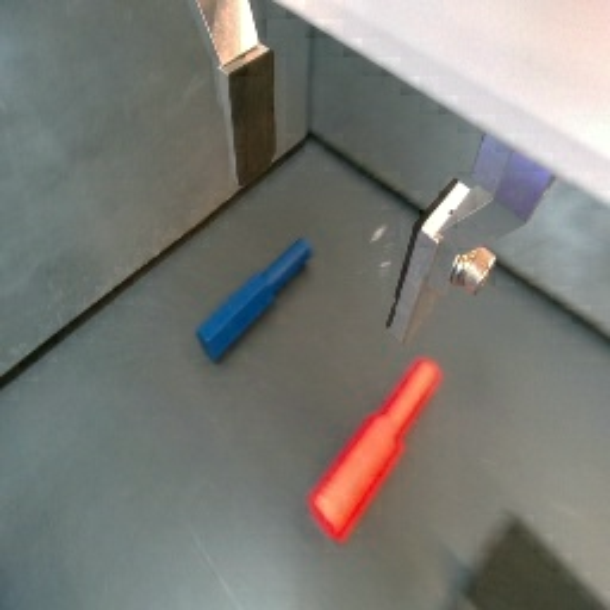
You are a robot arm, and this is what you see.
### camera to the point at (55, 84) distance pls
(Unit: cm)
26.8 cm

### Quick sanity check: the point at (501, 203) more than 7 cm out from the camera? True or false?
true

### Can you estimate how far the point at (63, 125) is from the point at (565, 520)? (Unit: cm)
37.8 cm

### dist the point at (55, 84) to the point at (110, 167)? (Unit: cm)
5.4 cm

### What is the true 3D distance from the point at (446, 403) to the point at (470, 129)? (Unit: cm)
17.6 cm

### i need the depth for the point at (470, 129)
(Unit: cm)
30.6 cm

